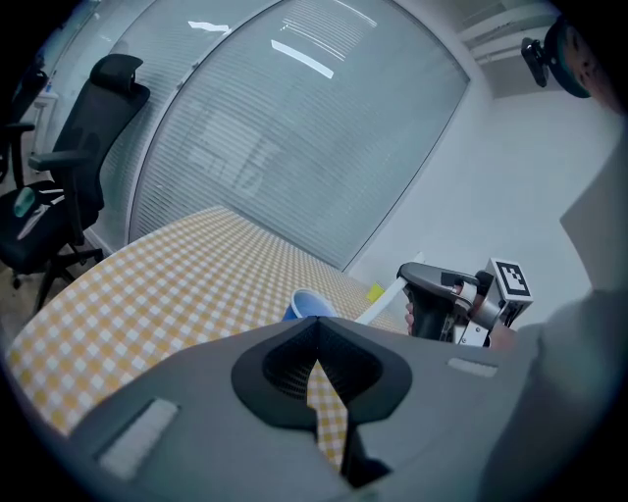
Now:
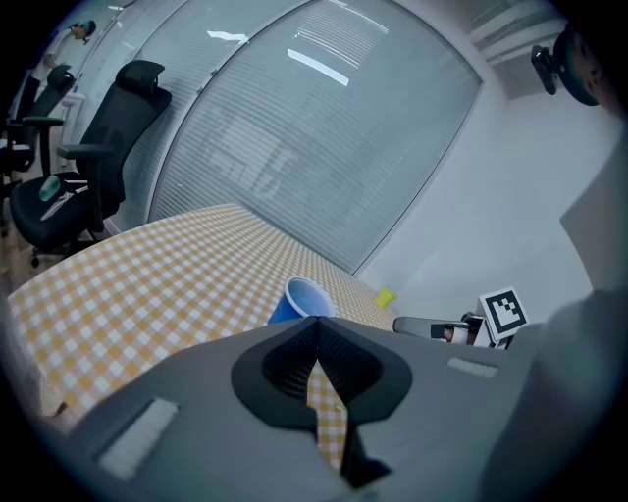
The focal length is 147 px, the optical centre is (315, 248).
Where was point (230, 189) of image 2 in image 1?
[211, 189]
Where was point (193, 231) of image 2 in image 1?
[179, 242]
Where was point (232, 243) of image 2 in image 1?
[223, 249]
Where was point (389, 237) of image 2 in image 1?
[375, 231]
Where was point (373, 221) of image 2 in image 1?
[359, 215]
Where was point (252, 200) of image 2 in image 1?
[234, 198]
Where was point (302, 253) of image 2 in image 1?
[291, 252]
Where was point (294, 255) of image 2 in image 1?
[284, 255]
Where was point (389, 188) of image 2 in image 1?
[374, 183]
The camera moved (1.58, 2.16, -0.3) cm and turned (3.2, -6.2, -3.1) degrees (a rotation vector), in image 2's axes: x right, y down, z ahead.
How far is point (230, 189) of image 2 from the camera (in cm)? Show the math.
In image 1: (211, 189)
Lens distortion: too large to triangulate
Depth: about 53.9 cm
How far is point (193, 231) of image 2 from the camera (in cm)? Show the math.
In image 1: (179, 242)
Lens distortion: too large to triangulate
Depth: about 23.8 cm
